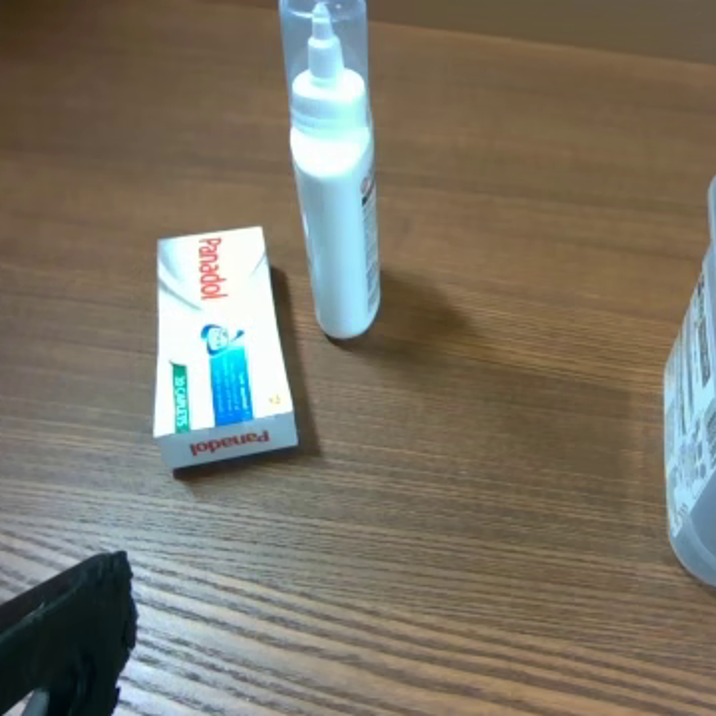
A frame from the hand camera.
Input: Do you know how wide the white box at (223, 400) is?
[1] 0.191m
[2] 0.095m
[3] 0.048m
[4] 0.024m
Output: [3] 0.048m
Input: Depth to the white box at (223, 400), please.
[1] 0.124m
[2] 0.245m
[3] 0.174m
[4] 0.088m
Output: [2] 0.245m
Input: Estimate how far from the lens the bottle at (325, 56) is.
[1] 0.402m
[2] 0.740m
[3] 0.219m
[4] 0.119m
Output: [3] 0.219m
